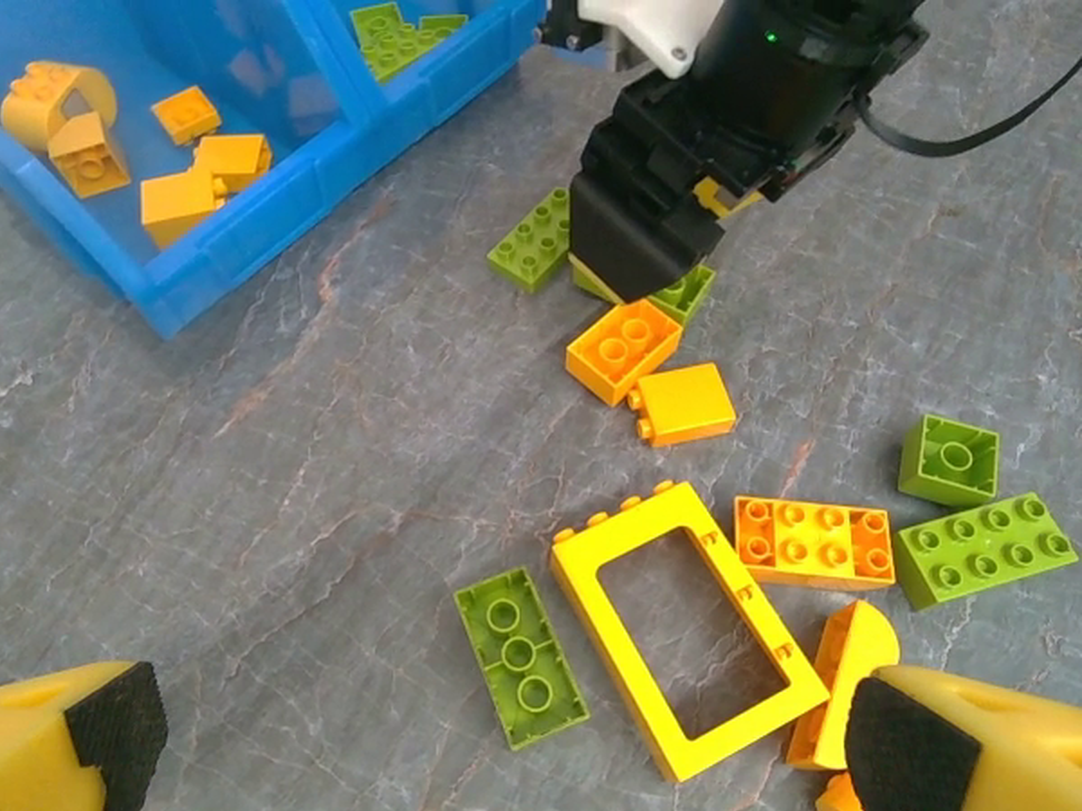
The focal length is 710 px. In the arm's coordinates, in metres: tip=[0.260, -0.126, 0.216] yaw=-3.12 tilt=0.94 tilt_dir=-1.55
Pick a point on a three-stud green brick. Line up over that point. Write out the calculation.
Three-stud green brick: at (522, 655)
Where the gripper would land: (516, 770)
Offset right in the image ~ 0.004 m
Offset up in the image ~ 0.041 m
Image right, in the arm's axes = (cos(yaw), sin(yaw)) = (cos(-3.12), sin(-3.12)) = (-1.000, -0.022)
Image up, in the arm's axes = (-sin(yaw), cos(yaw)) = (0.022, -1.000)
Move = offset right * image right + offset up * image up = 0.004 * (-1.000, -0.022) + 0.041 * (0.022, -1.000) = (-0.003, -0.041) m
New position = tip + move = (0.260, -0.126) + (-0.003, -0.041) = (0.257, -0.167) m
Distance to move = sqrt((-0.003)**2 + (-0.041)**2) = 0.041 m
Lined up already (within 0.02 m)? 0.041 >= 0.02, so no
